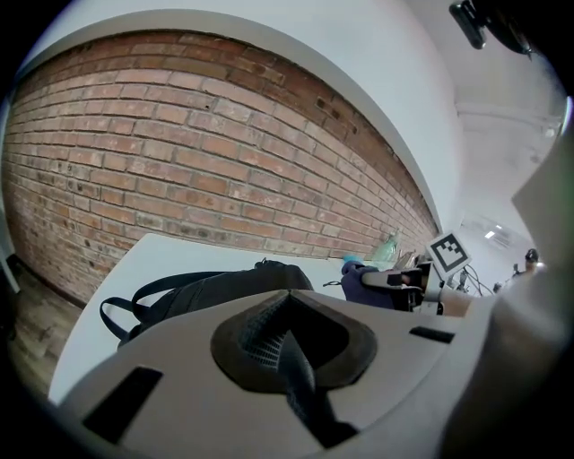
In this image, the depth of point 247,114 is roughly 34.2 cm.
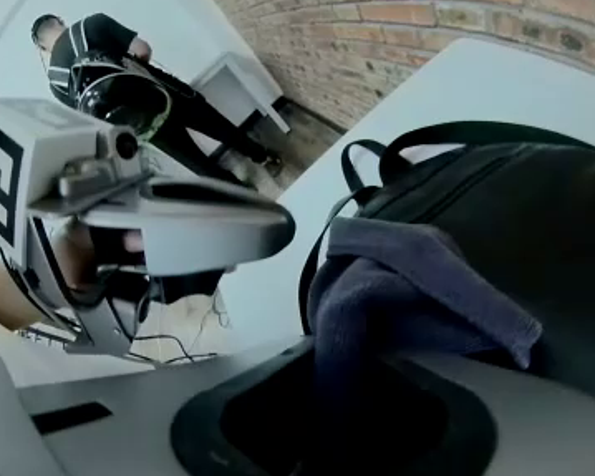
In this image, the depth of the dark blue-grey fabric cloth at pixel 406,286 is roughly 9.4 cm.
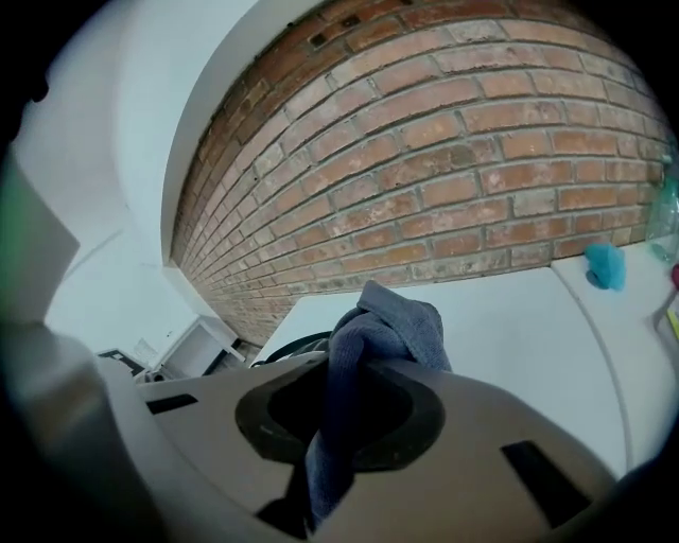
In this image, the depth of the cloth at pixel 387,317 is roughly 9.9 cm.
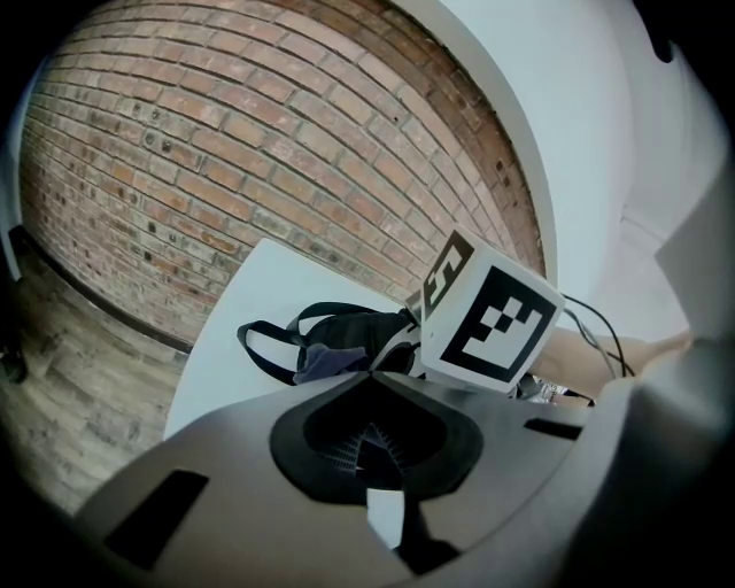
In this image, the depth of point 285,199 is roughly 38.4 cm.
